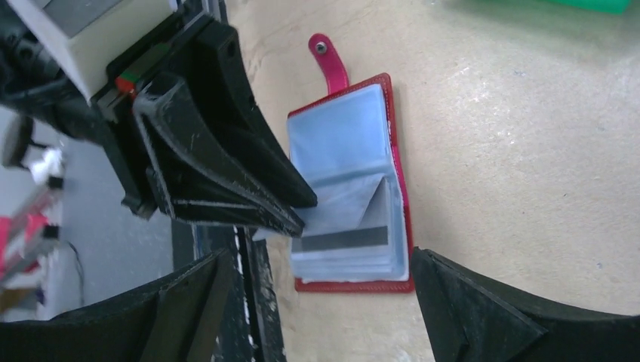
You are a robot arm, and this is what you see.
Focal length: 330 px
distance from camera to the spot at pixel (521, 329)? Reply in plain English.
=> The distance from the camera to the spot at pixel (521, 329) is 67 mm.
What's the camera depth reading for the spot at pixel (36, 247)? Reply in plain English.
=> The distance from the camera to the spot at pixel (36, 247) is 650 mm.
Find the distance between the spot at pixel (140, 142) and the spot at pixel (532, 78). Reply in plain English.
=> The spot at pixel (140, 142) and the spot at pixel (532, 78) sit about 222 mm from each other.
Estimate the true distance between the spot at pixel (595, 24) and the spot at pixel (36, 247). Reply in plain English.
=> The spot at pixel (595, 24) and the spot at pixel (36, 247) are 896 mm apart.
Verify: the spot at pixel (595, 24) has smaller depth from the camera than the spot at pixel (444, 38).
=> Yes.
Could you work out the distance between the spot at pixel (466, 218) and the spot at pixel (444, 38)? Reply in plain English.
=> The spot at pixel (444, 38) lies at a distance from the spot at pixel (466, 218) of about 130 mm.
How far away from the viewer does the spot at pixel (532, 78) sit? Reply in plain English.
=> The camera is separated from the spot at pixel (532, 78) by 196 mm.
Report the depth value at the spot at pixel (466, 218). Reply in plain English.
=> The range from the camera to the spot at pixel (466, 218) is 205 mm.
